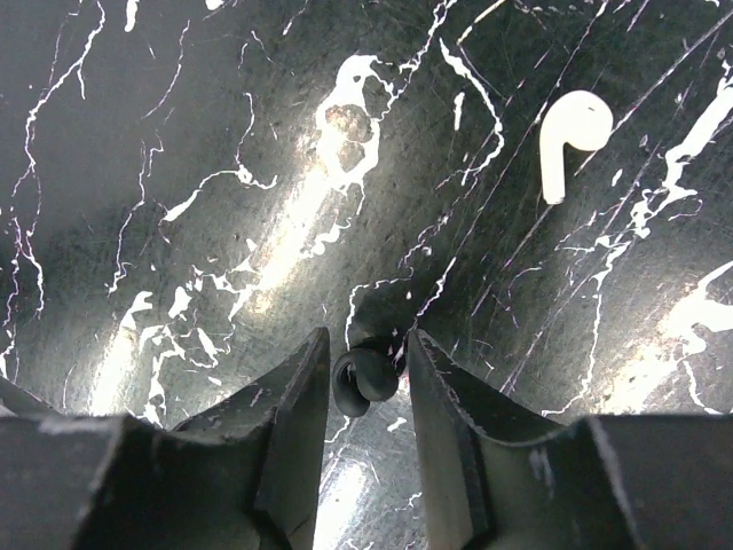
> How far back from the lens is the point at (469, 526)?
The point at (469, 526) sits about 6 cm away.
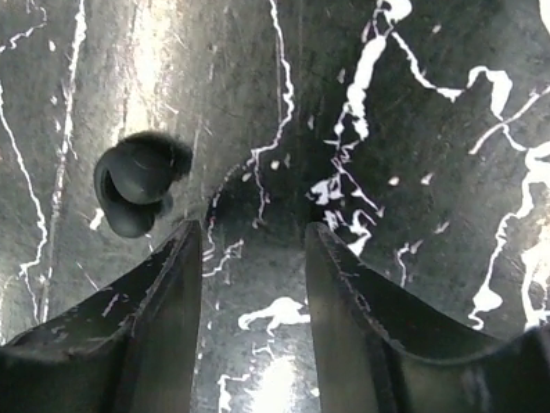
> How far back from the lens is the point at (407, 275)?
The point at (407, 275) sits about 15 cm away.
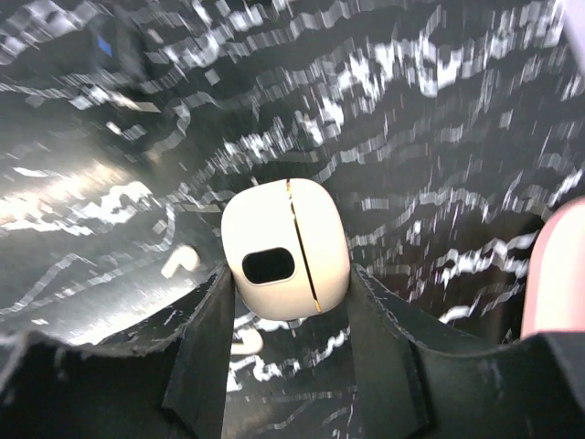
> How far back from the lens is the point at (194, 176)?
The point at (194, 176) sits about 31 cm away.
